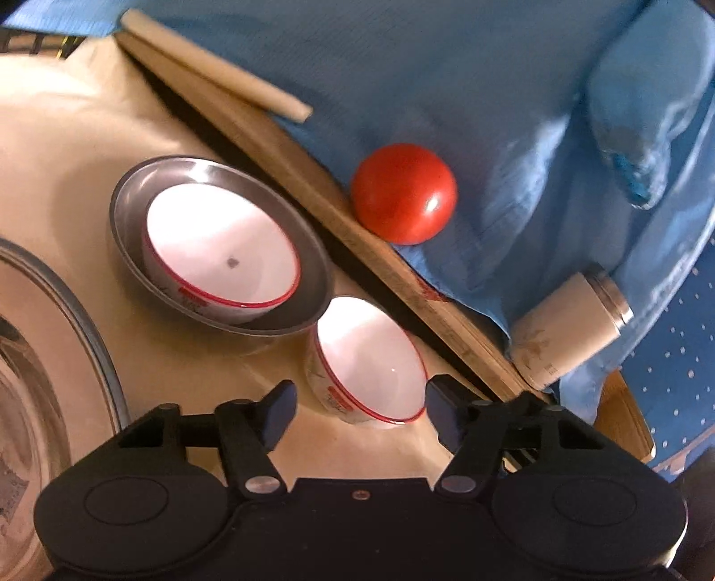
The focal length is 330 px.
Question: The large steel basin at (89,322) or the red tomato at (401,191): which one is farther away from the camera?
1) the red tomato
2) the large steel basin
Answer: 1)

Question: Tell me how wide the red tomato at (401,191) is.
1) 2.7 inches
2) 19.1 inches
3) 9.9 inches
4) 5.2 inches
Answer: 1)

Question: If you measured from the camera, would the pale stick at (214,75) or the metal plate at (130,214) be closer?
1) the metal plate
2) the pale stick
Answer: 1)

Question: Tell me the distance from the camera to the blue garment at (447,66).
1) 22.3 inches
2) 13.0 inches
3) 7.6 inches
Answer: 3)

